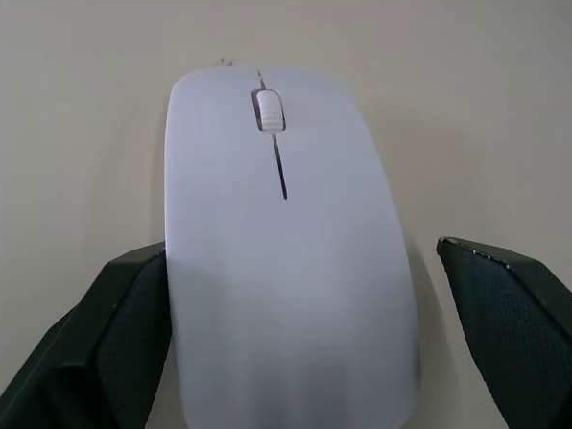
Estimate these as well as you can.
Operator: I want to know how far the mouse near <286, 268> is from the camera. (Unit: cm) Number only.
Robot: 8.4
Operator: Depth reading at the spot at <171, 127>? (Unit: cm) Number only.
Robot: 11.1
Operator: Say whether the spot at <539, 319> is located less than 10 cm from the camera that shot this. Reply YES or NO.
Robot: YES.
